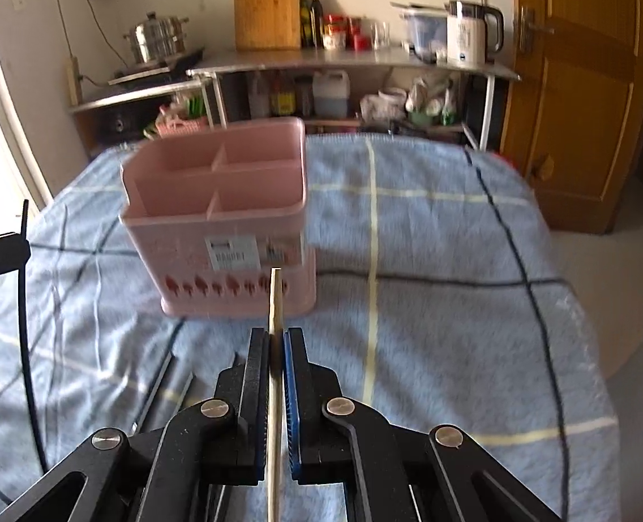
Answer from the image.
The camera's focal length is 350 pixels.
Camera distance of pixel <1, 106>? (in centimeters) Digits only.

84.2

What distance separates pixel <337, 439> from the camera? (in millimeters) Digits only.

75

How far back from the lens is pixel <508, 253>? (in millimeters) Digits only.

343

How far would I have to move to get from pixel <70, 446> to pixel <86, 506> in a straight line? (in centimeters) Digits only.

24.4

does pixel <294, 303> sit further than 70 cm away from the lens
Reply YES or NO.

NO

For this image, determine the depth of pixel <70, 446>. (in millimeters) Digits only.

196

